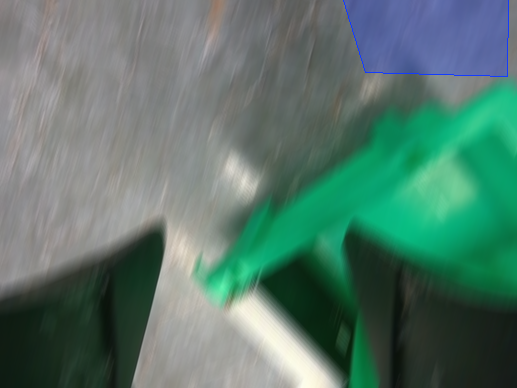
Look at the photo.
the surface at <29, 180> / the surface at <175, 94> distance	15.0 cm
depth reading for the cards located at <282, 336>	18.0 cm
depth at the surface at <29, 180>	25.2 cm
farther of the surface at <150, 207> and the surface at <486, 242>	the surface at <150, 207>
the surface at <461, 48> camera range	16.2 cm
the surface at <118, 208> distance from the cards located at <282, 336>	15.4 cm
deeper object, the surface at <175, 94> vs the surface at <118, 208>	the surface at <118, 208>
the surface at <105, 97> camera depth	21.3 cm
